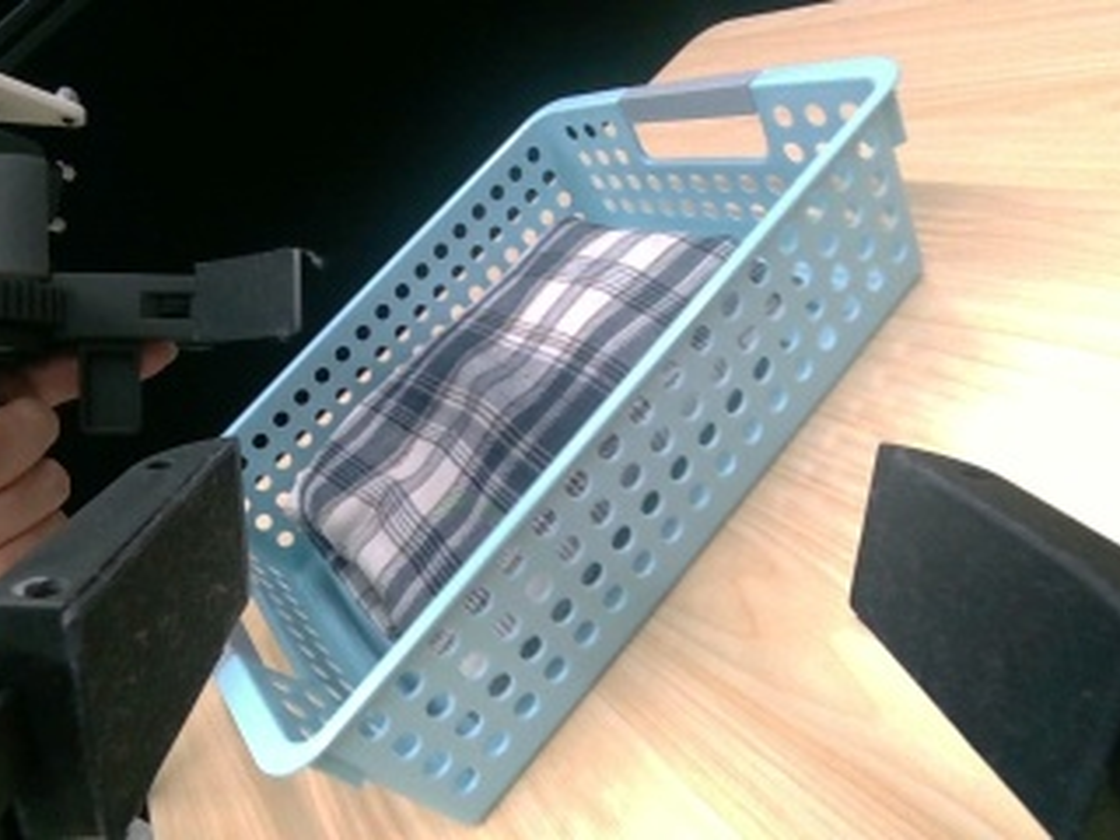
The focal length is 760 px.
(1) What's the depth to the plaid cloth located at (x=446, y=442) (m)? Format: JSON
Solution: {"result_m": 0.311}
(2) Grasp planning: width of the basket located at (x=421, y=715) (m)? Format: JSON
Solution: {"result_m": 0.299}
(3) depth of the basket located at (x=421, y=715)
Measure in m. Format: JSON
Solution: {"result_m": 0.221}
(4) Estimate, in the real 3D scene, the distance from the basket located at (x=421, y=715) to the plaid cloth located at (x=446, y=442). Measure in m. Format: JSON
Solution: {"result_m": 0.119}
